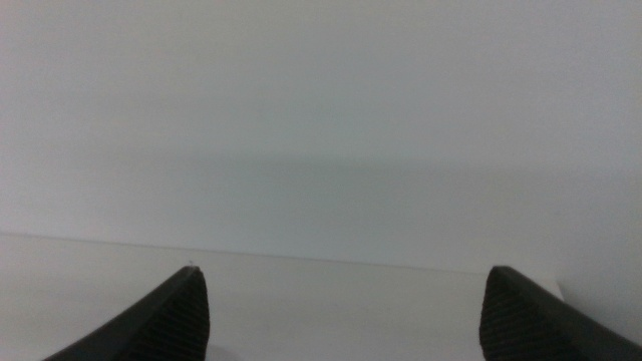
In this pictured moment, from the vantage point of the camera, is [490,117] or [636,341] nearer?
[490,117]

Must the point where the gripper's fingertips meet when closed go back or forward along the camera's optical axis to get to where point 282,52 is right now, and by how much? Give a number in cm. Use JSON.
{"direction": "forward", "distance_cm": 43.8}

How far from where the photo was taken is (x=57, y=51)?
609mm

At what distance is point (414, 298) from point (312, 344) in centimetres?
16.2

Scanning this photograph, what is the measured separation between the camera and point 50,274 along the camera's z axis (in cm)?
64.1

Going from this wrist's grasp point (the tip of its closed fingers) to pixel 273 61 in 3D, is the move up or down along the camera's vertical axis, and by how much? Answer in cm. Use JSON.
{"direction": "up", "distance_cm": 17.8}

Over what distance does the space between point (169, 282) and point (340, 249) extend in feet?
1.94

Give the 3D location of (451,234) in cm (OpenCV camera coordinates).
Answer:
(18.5, 7.7, 64.5)

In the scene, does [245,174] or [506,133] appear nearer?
[506,133]

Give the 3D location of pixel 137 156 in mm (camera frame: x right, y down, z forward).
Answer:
(-267, -33, 663)

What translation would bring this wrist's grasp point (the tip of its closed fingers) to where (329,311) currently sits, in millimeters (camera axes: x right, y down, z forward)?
(4, 144, 486)

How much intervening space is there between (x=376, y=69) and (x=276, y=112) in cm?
14.2

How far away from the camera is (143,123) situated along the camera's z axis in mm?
636

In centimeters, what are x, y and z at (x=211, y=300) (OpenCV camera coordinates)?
(-15.0, 16.4, 61.9)

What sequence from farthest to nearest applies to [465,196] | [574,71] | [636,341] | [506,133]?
[636,341] > [465,196] > [506,133] > [574,71]

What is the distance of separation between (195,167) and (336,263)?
253 millimetres

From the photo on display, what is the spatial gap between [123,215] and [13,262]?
0.16 m

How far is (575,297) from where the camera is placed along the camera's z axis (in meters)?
0.66

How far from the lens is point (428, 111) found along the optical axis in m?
0.57

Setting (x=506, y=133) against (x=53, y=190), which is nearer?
(x=506, y=133)

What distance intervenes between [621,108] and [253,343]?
518 millimetres

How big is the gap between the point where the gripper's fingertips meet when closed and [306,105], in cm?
48.5

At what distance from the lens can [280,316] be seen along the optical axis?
23.42 inches

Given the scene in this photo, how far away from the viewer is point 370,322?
0.59 m

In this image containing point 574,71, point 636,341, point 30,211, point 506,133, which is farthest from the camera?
point 30,211

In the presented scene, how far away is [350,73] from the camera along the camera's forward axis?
559mm

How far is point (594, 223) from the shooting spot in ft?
1.98
